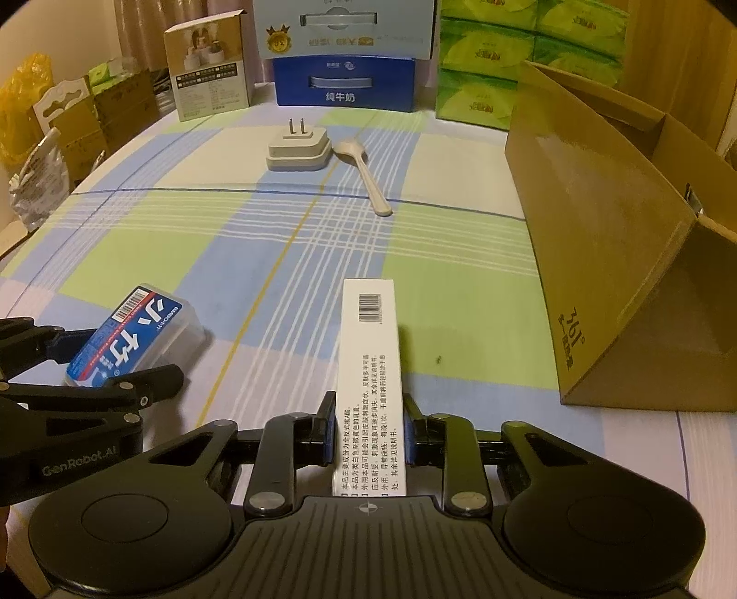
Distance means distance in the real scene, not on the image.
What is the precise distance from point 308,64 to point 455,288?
44.0 centimetres

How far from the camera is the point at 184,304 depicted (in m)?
0.17

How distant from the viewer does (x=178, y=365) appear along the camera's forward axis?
7.01 inches

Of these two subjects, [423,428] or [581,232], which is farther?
[581,232]

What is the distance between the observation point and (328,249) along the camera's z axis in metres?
0.25

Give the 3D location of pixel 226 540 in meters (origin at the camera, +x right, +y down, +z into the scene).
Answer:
(-0.023, 0.036, 0.044)

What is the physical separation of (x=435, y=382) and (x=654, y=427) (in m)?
0.15

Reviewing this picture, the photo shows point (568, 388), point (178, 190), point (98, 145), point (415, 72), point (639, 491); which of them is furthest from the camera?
point (98, 145)

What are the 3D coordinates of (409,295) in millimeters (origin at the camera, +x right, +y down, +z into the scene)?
(27, -15, 223)

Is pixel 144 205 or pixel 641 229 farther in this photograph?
pixel 144 205

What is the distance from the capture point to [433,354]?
19.3 cm

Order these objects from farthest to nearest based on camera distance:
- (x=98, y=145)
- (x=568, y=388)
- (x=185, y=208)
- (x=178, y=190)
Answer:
(x=98, y=145), (x=178, y=190), (x=185, y=208), (x=568, y=388)

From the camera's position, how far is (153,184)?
33.4 centimetres

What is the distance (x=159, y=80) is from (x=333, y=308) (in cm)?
155.2

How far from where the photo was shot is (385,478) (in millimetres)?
101

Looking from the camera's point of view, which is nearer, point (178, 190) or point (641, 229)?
point (641, 229)

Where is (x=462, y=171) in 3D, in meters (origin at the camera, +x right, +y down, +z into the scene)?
(0.101, -0.157, 0.334)

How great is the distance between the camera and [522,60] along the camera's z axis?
33.0cm

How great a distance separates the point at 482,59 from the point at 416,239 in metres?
0.32

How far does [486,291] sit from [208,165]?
13.50 inches

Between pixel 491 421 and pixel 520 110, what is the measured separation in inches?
12.45

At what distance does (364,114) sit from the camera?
1.452 ft

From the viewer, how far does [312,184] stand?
313mm
